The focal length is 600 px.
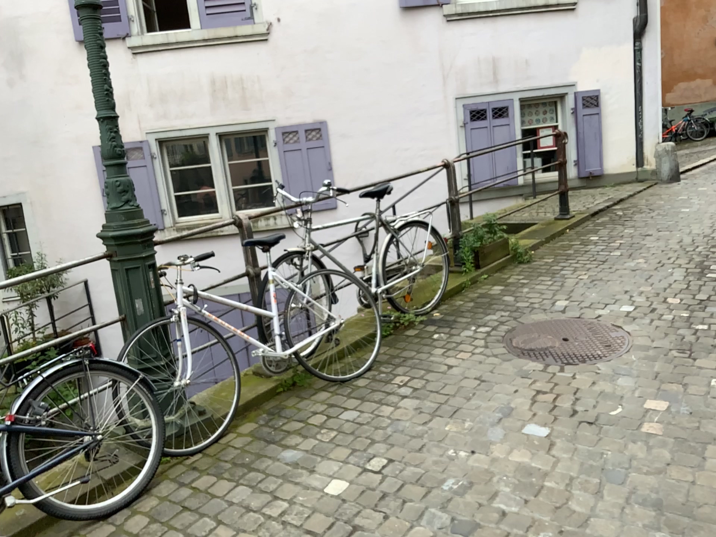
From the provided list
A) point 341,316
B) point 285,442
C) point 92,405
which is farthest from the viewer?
point 341,316

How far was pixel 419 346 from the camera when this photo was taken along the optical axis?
3781 mm

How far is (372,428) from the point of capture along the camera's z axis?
2.88 m

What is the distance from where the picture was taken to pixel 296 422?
9.98 feet

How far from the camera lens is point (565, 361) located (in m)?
3.27

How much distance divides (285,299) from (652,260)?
3.05 m

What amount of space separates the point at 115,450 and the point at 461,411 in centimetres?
165

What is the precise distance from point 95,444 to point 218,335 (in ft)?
2.70

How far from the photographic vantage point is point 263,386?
11.3 feet

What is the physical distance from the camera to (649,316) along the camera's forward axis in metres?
3.68

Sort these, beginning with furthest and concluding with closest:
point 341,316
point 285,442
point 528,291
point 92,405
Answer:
point 528,291 > point 341,316 > point 285,442 > point 92,405

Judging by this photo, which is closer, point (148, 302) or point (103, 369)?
point (103, 369)

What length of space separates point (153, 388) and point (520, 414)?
5.58ft

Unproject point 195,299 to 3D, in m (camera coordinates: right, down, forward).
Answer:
(-0.79, 0.15, 3.05)

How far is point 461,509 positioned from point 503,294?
2.50 metres

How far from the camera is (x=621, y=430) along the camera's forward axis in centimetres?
256

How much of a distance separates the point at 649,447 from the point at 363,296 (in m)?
2.06

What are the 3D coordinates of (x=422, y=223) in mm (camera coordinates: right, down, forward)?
(490, -313, 4180)

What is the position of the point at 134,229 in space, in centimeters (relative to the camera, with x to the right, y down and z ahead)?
(-104, -19, 287)

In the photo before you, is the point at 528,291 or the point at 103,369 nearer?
the point at 103,369

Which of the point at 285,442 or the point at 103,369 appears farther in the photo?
the point at 285,442

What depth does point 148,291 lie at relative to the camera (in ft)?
9.45

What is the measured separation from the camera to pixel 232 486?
257cm
